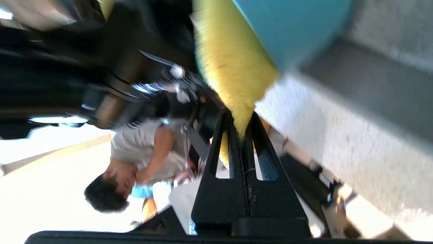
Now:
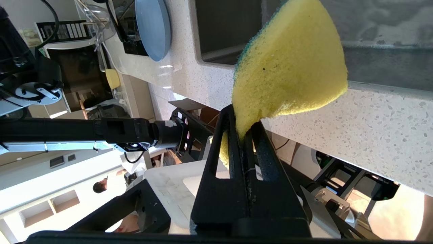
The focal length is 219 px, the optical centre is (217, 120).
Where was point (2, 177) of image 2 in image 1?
out of view
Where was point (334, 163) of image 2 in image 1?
hidden
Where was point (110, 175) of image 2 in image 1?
hidden
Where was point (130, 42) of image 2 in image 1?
out of view
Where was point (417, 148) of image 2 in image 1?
out of view
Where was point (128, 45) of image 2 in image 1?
out of view
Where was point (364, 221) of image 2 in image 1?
[342, 207]
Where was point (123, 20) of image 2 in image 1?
out of view
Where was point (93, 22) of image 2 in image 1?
out of view
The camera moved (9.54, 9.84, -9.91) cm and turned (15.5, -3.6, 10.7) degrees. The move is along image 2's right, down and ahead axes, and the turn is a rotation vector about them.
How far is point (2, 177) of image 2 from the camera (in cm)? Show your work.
Match in image 1: out of view, so can't triangulate
Depth ≈ 277.8 cm
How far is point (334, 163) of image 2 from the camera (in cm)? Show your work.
Match in image 1: hidden, so can't triangulate
Depth ≈ 92.3 cm
